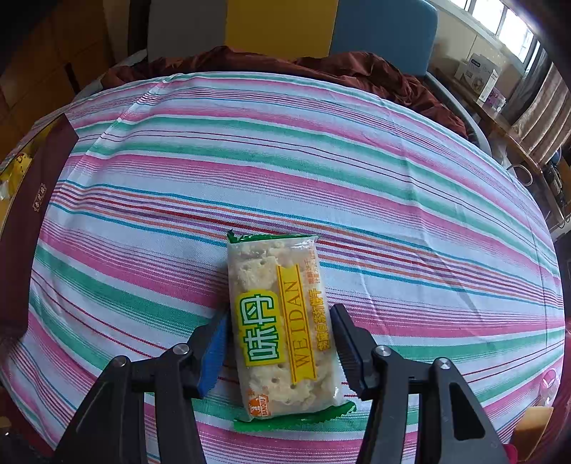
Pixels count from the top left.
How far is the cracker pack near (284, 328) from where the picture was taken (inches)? 3.9 in
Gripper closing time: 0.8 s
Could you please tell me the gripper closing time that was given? The gripper closing time is 0.8 s.
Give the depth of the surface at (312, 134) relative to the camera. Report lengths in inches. 7.6 in
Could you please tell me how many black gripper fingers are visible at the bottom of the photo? There are two black gripper fingers.
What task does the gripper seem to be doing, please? Picking up a snack packet
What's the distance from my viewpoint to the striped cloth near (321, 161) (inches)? 7.0 in
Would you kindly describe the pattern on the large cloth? Multicoloured stripes
